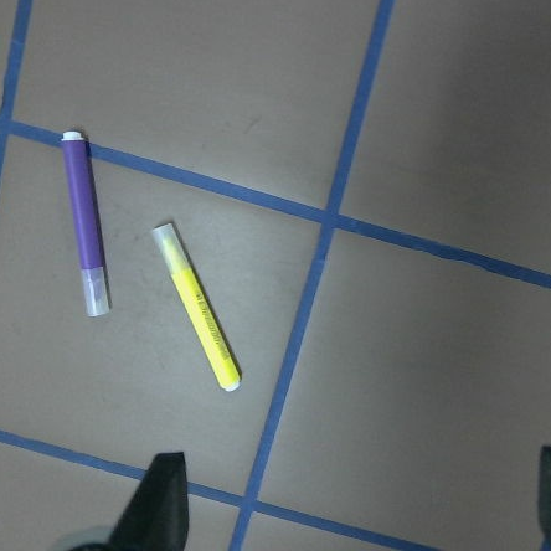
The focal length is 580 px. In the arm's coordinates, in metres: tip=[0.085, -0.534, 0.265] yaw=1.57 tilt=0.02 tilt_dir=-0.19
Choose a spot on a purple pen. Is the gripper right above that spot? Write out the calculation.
Purple pen: at (76, 150)
Spot straight below the gripper: (335, 282)
Gap right in the picture ≈ -0.180 m
Gap up in the picture ≈ 0.101 m
Picture right, in the arm's axes = (cos(yaw), sin(yaw)) = (cos(1.57), sin(1.57)) = (0.001, 1.000)
Picture up, in the arm's axes = (-sin(yaw), cos(yaw)) = (-1.000, 0.001)
Move = gap right × picture right + gap up × picture up = -0.180 × (0.001, 1.000) + 0.101 × (-1.000, 0.001) = (-0.101, -0.180) m
Goal = tip + move = (0.085, -0.534) + (-0.101, -0.180) = (-0.016, -0.714) m
Distance to move = √((-0.101)² + (-0.180)²) = 0.206 m
Lined up (within 0.02 m)? 0.206 ≥ 0.02, so no
